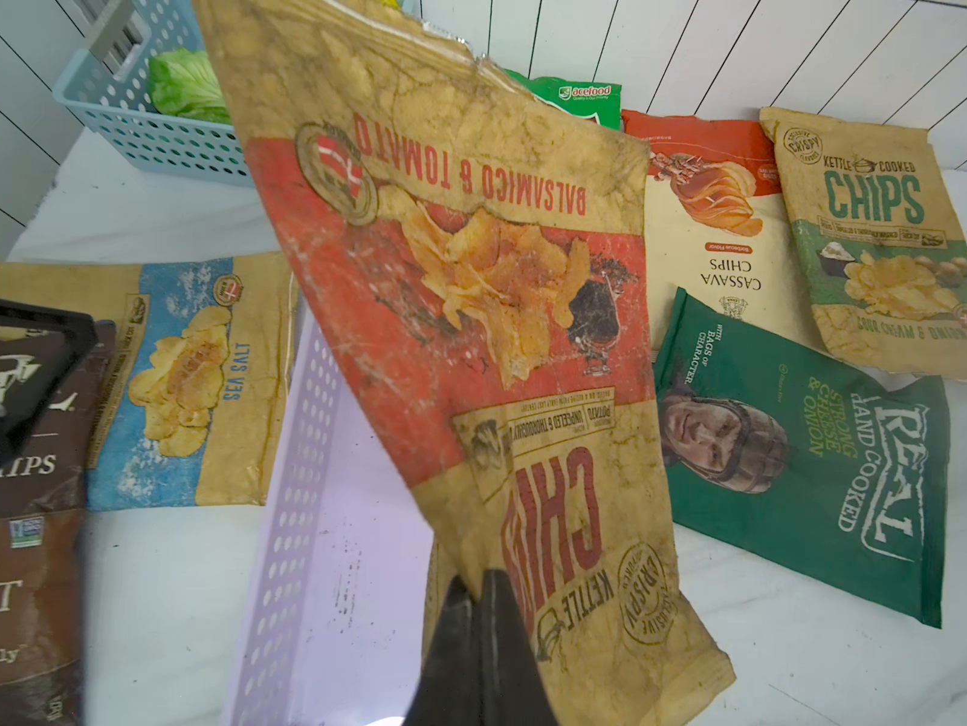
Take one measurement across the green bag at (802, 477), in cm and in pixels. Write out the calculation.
Physical size ~ 18.7 cm
Edge pixels: (774, 561), (842, 363)
Size in the image = sqrt((842 - 774)**2 + (561 - 363)**2) = 209 px
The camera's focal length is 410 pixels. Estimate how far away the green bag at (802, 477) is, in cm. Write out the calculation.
Depth = focal length * physical size / size in the image = 410 * 18.7 / 209 = 36.7 cm
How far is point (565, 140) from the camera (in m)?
0.18
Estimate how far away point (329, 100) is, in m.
0.10
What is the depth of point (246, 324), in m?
0.37
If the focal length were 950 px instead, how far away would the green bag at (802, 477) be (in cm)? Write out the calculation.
Depth = focal length * physical size / size in the image = 950 * 18.7 / 209 = 85.0 cm
